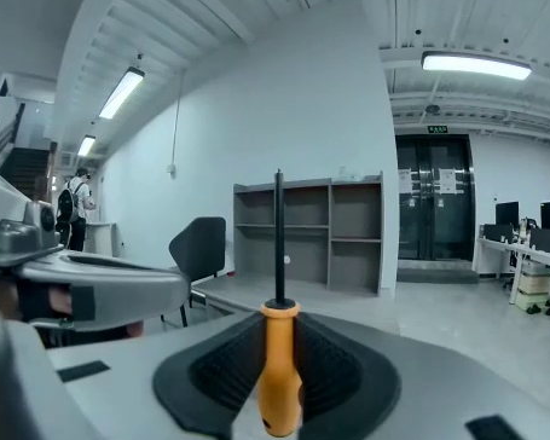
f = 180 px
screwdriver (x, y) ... (x=277, y=376)
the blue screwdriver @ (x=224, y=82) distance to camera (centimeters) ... No blue screwdriver in view.
